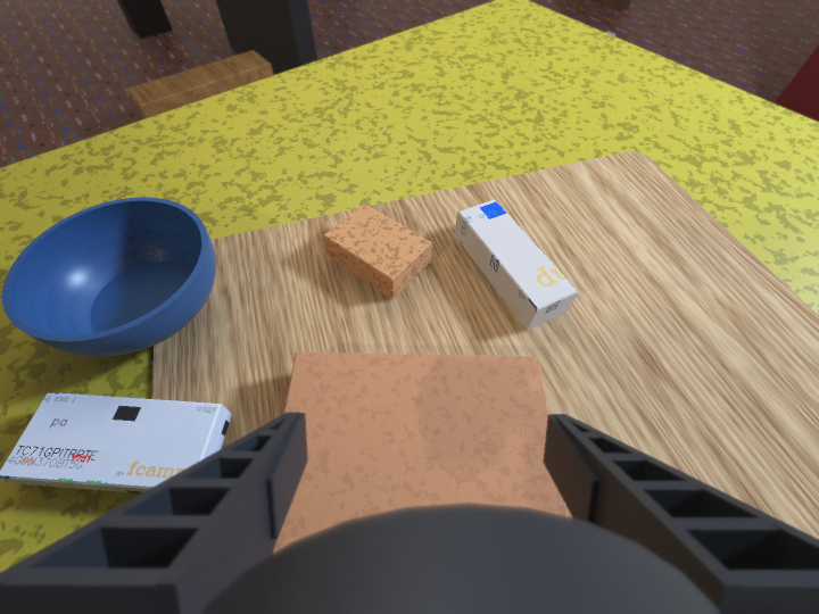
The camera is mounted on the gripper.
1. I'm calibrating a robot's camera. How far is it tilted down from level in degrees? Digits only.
56
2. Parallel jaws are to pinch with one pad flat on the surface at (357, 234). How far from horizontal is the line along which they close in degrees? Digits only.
90
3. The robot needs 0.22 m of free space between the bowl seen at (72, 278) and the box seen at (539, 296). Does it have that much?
no
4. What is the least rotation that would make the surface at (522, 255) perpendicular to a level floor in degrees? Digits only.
90
